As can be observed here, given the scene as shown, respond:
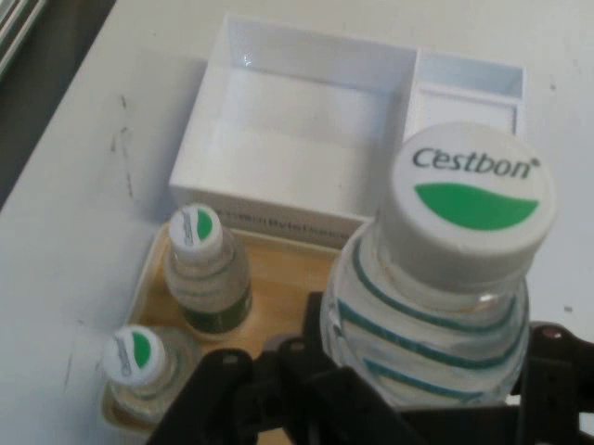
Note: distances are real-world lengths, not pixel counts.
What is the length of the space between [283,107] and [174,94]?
0.119 meters

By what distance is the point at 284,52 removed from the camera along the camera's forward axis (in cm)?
59.1

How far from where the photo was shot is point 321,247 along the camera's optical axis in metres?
0.527

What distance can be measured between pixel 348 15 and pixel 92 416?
503 millimetres

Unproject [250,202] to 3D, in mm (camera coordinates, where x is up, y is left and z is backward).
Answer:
(17, 41, -483)

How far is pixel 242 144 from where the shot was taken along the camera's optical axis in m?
0.584

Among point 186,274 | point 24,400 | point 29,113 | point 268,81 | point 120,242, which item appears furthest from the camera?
point 29,113

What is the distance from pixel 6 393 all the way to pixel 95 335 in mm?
84

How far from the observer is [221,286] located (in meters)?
0.393

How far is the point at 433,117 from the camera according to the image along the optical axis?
0.533m

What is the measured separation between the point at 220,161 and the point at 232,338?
0.601 feet

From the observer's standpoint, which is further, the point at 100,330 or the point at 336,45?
the point at 336,45

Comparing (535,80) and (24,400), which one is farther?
(535,80)

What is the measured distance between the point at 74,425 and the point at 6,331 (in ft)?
0.347

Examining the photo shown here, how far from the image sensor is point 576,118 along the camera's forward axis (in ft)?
2.019

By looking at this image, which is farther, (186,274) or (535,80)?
(535,80)

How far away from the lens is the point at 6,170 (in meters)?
0.813

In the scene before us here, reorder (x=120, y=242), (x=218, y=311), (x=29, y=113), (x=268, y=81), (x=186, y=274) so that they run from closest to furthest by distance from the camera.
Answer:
(x=186, y=274)
(x=218, y=311)
(x=120, y=242)
(x=268, y=81)
(x=29, y=113)

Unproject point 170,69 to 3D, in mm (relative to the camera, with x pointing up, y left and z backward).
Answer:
(169, 140, -622)

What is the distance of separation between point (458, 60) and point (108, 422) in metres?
0.467

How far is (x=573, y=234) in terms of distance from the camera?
559mm

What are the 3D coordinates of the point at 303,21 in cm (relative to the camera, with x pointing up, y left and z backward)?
(23.3, -0.7, -65.5)

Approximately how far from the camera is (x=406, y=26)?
2.157ft
